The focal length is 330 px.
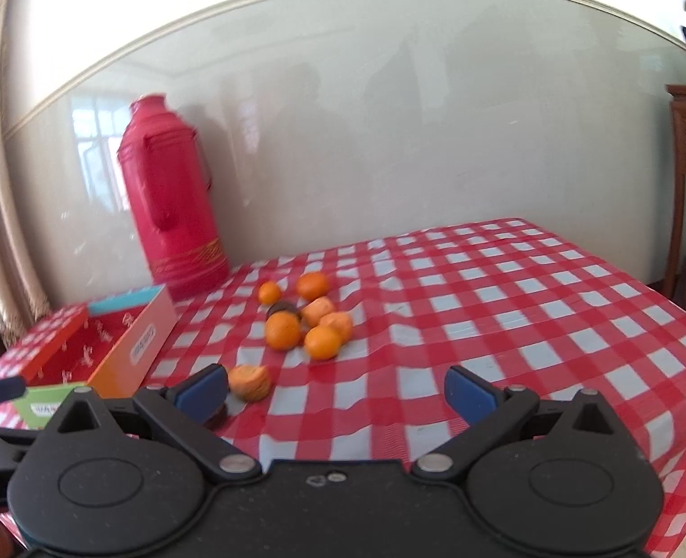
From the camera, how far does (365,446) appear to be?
20.1 cm

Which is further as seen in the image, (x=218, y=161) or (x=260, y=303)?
(x=218, y=161)

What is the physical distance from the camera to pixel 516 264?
42.3 centimetres

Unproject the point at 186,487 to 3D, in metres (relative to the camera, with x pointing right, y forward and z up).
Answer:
(-0.027, 0.045, -0.036)

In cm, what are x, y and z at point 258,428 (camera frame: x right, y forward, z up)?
(-6.6, 23.7, -11.6)

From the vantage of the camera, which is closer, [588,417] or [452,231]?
[588,417]

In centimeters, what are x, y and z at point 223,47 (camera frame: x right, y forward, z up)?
(-23.0, 50.9, 45.5)

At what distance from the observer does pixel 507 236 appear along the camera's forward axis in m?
0.527

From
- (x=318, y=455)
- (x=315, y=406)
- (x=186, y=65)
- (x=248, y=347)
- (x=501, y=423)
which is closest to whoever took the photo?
(x=501, y=423)

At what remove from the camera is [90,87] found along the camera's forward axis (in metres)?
0.507

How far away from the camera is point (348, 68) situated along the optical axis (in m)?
0.538

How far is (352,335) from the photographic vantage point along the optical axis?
34.1 cm

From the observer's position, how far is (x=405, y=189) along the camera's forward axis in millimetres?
624

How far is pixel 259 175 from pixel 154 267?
0.260 m

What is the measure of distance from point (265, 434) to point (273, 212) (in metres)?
0.482

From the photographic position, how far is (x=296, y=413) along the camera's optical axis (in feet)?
0.819

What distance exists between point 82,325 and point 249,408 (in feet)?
1.190

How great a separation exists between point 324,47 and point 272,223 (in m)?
0.363

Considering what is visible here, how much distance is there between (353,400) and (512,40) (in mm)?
736

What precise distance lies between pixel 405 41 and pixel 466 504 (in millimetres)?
689

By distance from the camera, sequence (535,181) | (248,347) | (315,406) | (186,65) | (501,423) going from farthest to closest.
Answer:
(535,181), (186,65), (248,347), (315,406), (501,423)

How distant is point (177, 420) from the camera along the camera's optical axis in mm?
68
